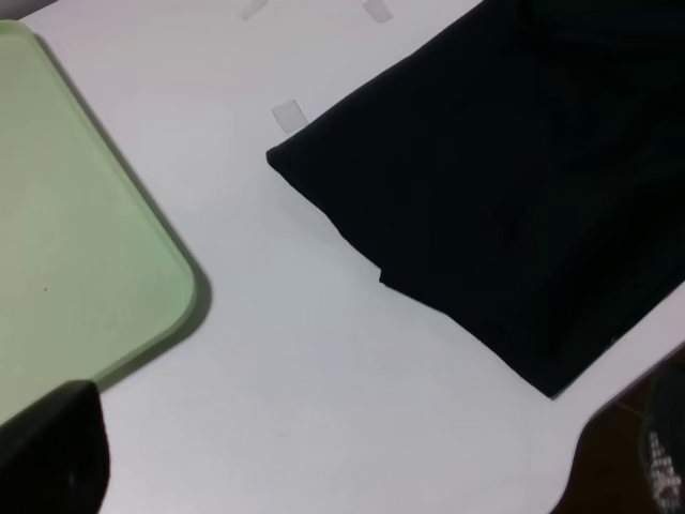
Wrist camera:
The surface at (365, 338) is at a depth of 386 millimeters.
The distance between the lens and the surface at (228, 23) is 541 millimeters.
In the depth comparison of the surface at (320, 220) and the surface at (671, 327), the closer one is the surface at (671, 327).
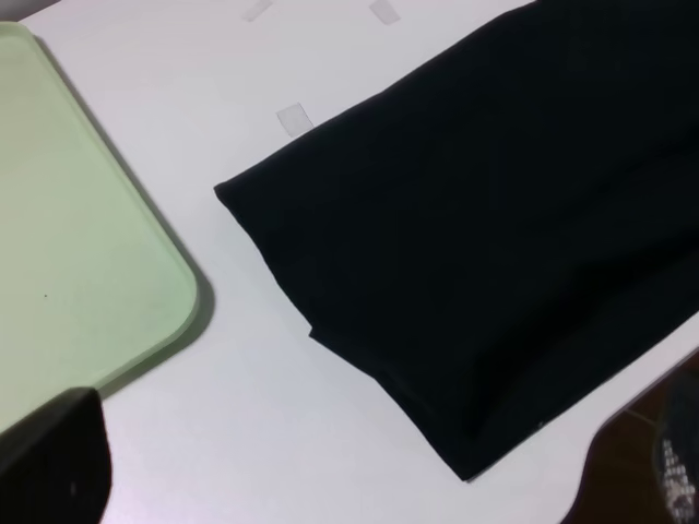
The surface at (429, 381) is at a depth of 369 millimeters.
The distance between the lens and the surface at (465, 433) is 353 millimeters.
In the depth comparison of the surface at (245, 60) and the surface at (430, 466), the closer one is the surface at (430, 466).
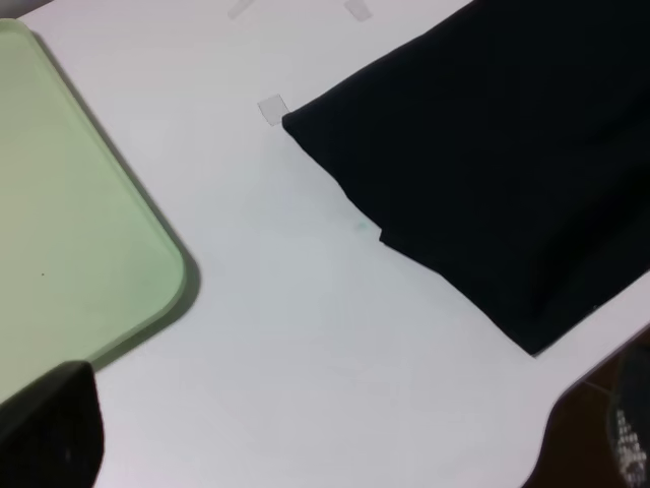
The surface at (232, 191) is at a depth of 446 millimeters.
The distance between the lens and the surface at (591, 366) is 358 millimeters.
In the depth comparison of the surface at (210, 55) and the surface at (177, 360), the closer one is the surface at (177, 360).
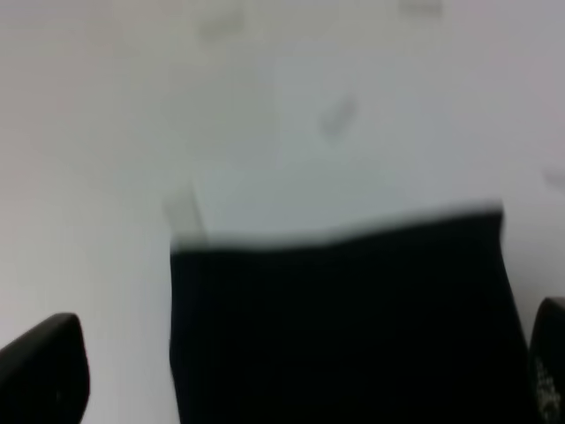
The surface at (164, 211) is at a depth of 277 millimeters.
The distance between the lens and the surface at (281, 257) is 267 millimeters.
